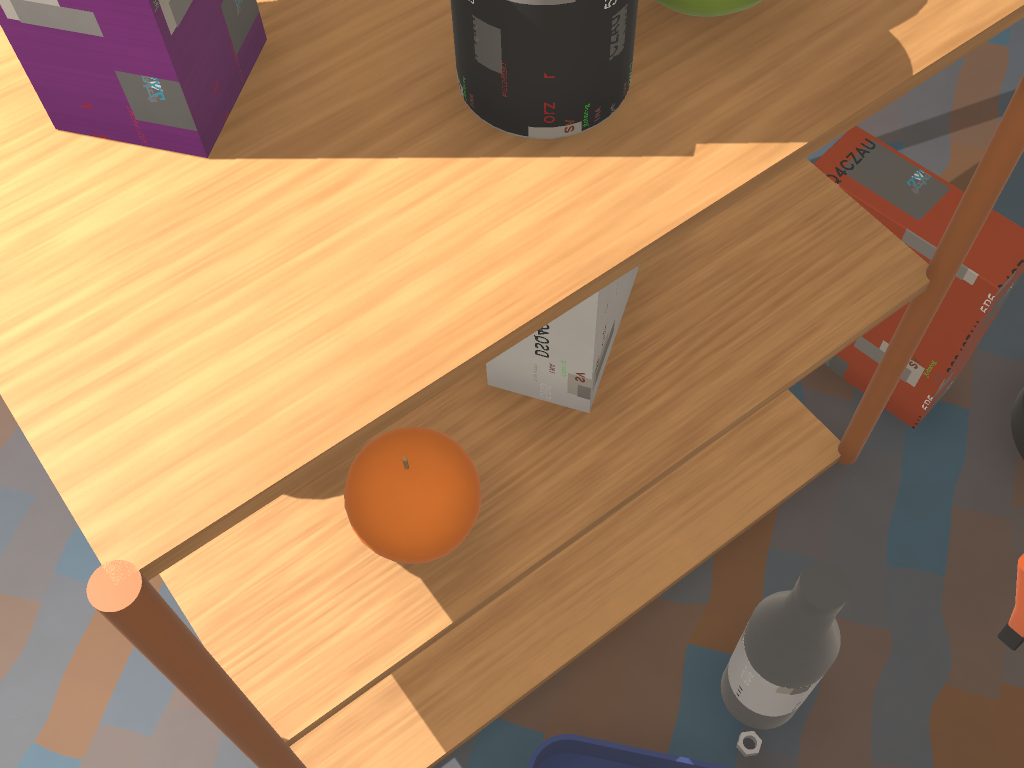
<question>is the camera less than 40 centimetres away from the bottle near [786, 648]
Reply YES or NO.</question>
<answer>NO</answer>
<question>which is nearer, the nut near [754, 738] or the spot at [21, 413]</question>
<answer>spot at [21, 413]</answer>
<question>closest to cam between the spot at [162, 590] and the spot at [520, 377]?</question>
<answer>spot at [520, 377]</answer>
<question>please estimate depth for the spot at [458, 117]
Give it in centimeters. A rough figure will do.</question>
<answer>48</answer>
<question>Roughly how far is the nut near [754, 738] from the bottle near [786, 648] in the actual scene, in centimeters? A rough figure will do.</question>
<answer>16</answer>
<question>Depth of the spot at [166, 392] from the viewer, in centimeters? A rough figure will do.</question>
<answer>42</answer>
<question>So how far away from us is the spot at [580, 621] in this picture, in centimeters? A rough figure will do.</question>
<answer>90</answer>
